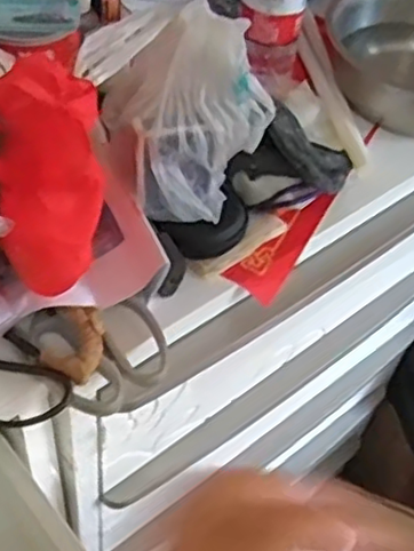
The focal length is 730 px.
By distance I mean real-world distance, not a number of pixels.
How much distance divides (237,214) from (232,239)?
0.021 m

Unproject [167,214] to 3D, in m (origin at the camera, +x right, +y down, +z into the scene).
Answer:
(-0.030, -0.047, 0.557)

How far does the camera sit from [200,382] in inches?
28.80

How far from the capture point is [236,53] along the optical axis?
19.07 inches

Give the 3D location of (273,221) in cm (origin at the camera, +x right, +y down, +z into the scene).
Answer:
(5.6, -4.6, 61.5)

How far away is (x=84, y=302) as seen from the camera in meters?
0.521

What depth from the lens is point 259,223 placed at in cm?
61.0

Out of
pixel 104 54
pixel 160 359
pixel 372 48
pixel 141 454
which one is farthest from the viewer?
pixel 372 48

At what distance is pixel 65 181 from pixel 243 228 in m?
0.220

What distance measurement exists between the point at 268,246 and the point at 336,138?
0.150 meters

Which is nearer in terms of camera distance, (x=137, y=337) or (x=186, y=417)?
(x=137, y=337)

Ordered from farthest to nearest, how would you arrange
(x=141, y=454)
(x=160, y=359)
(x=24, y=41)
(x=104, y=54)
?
1. (x=141, y=454)
2. (x=24, y=41)
3. (x=160, y=359)
4. (x=104, y=54)

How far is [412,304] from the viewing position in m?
1.032

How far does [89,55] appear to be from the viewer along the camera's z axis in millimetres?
446

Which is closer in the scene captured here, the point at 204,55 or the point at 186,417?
the point at 204,55

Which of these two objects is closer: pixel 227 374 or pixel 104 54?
pixel 104 54

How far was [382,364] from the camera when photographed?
43.30 inches

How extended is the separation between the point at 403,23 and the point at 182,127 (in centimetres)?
37.5

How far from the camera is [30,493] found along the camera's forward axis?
0.513m

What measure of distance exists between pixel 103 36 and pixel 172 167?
112mm

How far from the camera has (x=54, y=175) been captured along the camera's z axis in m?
0.401

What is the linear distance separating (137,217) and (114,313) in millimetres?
77

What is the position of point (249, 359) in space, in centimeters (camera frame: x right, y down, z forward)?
(4.4, 8.6, 75.8)
